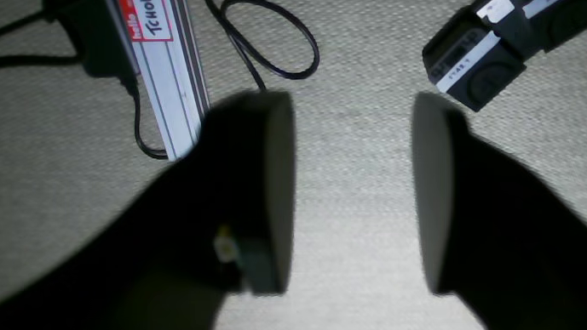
Between pixel [258, 30] and pixel [1, 264], which is nearer the lens?
Answer:
pixel [258, 30]
Do you think pixel [312, 188] or pixel [374, 105] is closer to the camera?
Answer:
pixel [374, 105]
How far apart, point to point, are pixel [374, 105] and pixel [342, 88]? (in m) Number only.
Answer:
0.063
Pixel [51, 195]: how much farther than pixel [342, 88]? (in m) Number only.
Answer:
0.230
Pixel [416, 85] — depth? (in m) Number only.
Answer:
0.765
If you stretched a string from pixel [51, 195] straight to pixel [1, 264], how long would it be? (in m) Number only.
Answer:
0.270
Quick check: how far is pixel [312, 188] from pixel [416, 85]? (in m) Number only.
Answer:
0.287
